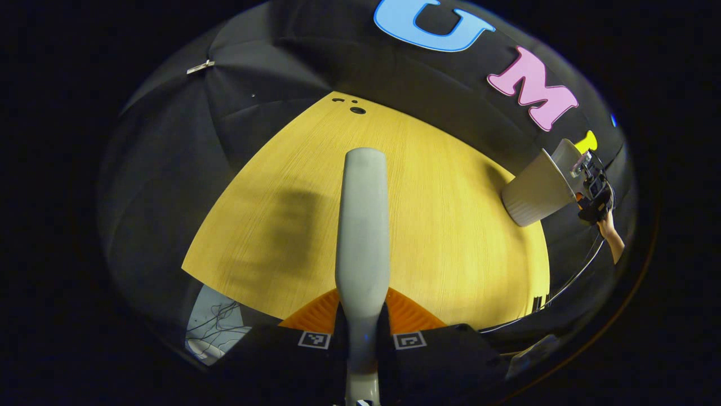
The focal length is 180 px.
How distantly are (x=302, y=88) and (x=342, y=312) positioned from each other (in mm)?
669

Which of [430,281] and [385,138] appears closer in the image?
[430,281]

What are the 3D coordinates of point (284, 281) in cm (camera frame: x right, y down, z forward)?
(-9.4, 10.5, 19.4)

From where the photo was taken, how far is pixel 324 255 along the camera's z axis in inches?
8.87

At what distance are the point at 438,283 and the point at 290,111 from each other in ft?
2.248

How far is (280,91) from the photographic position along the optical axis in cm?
42.7

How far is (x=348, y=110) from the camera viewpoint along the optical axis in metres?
0.451

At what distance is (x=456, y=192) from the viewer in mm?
382

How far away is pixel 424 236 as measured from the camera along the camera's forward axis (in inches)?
11.52

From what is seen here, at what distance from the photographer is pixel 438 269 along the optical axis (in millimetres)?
264

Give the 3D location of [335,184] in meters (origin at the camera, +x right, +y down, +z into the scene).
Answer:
(-0.040, -0.042, 0.290)

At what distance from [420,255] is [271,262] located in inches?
8.72

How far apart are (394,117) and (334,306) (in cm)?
58.1

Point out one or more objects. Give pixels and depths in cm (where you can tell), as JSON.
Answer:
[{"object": "wooden desktop", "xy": [440, 225], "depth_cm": 31.4}, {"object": "white garbage bin", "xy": [530, 194]}, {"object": "broom", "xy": [364, 225], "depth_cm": 11.2}]

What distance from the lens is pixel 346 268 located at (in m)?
0.101

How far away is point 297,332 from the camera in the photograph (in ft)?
0.214

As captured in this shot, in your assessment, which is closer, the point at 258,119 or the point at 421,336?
the point at 421,336

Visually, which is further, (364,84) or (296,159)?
(364,84)
